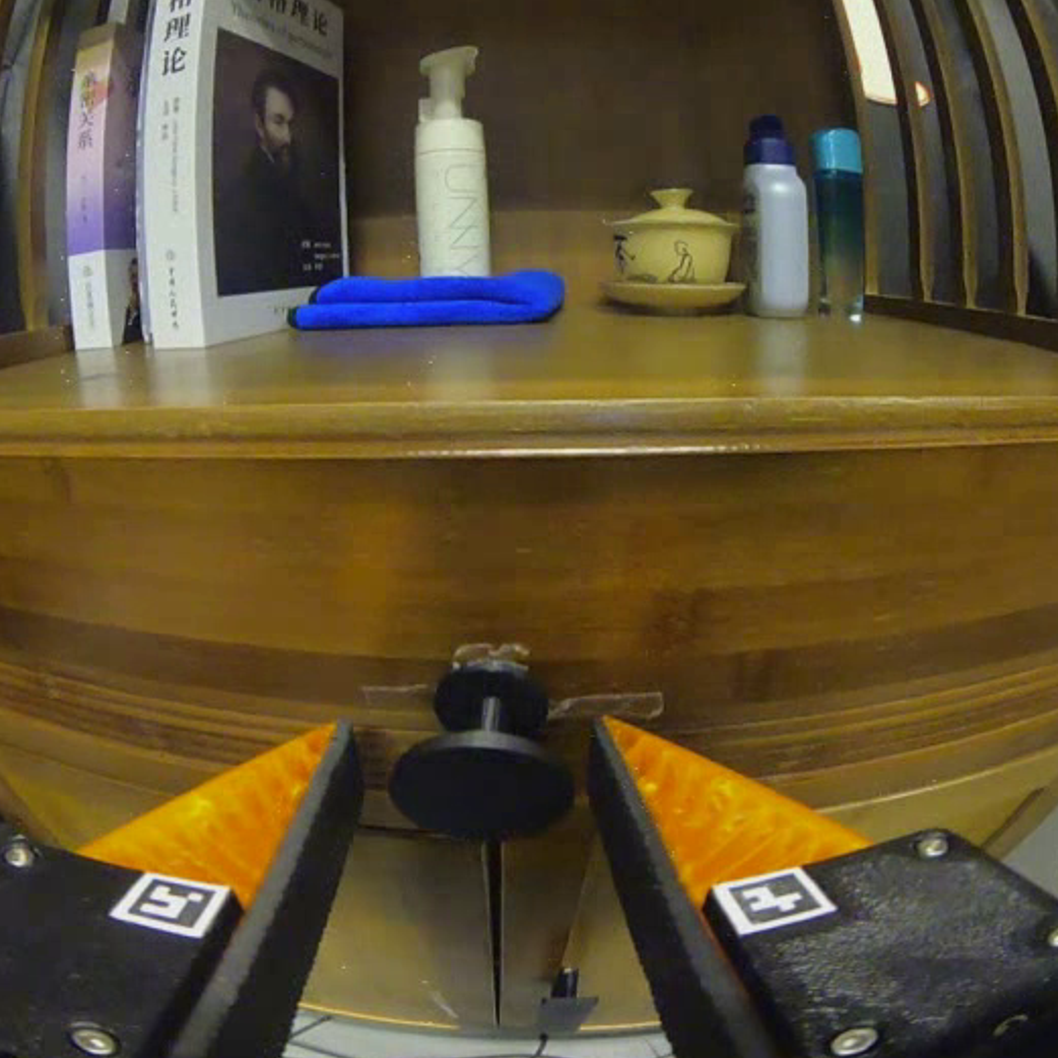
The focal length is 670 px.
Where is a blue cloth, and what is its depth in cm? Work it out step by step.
Position in the image: (364, 297)
Endpoints: (302, 304), (562, 295)
Apparent size = √((562 − 302)² + (304 − 295)²) = 260 px
Physical size ≈ 13.9 cm
Distance from the camera = focal length × physical size / apparent size = 670 × 13.9 / 260 = 35.8 cm
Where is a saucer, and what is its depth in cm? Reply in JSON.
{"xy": [689, 297], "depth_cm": 34.5}
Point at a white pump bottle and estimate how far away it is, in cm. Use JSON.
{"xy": [445, 135], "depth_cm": 35.4}
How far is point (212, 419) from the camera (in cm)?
14.3
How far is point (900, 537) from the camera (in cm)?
13.0
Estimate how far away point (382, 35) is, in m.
0.42
